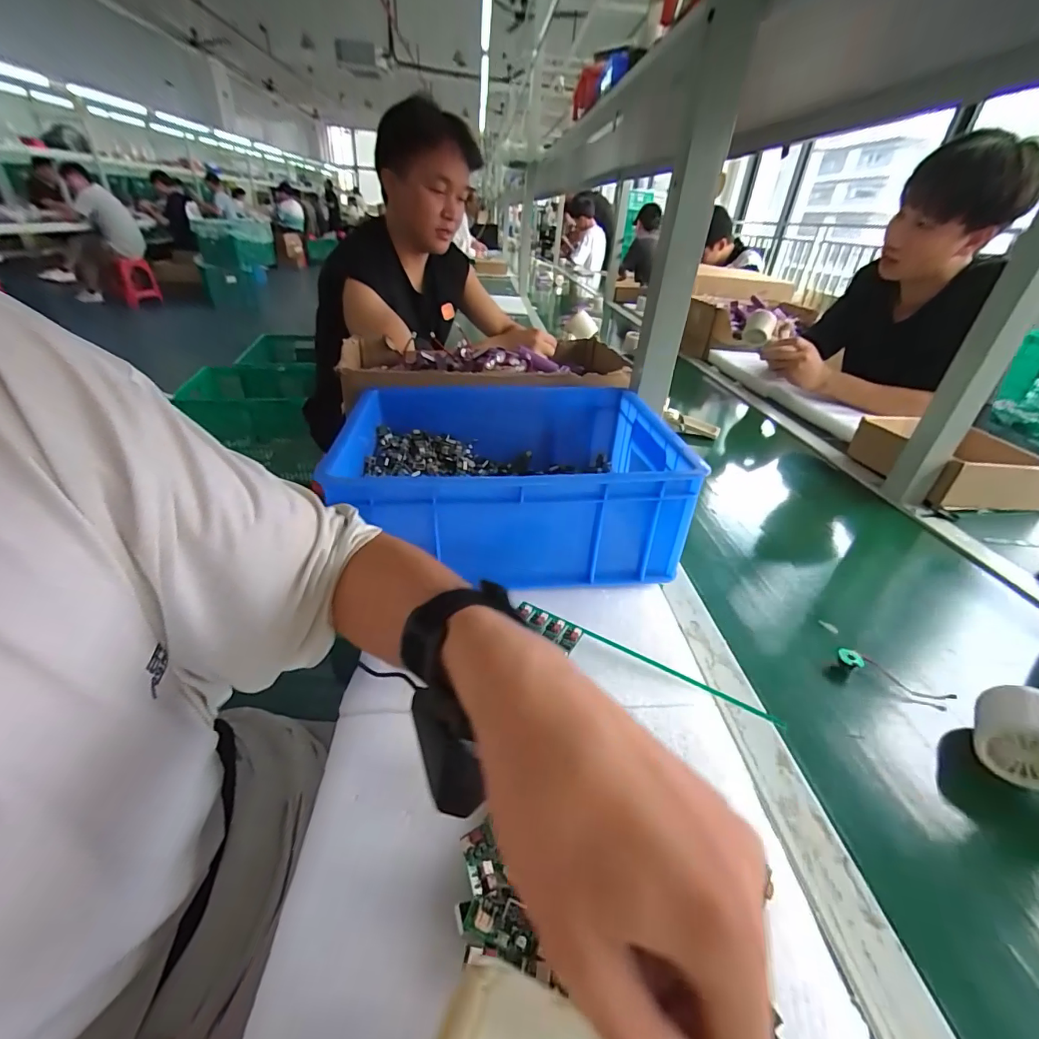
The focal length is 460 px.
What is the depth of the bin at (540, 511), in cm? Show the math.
Edge pixels: (314, 471), (709, 471)
Real span ≈ 44.6 cm
Apparent span = 709 − 314 = 395 px
Depth = focal length × real span ÷ apparent span = 460 × 44.6 ÷ 395 = 51.9 cm
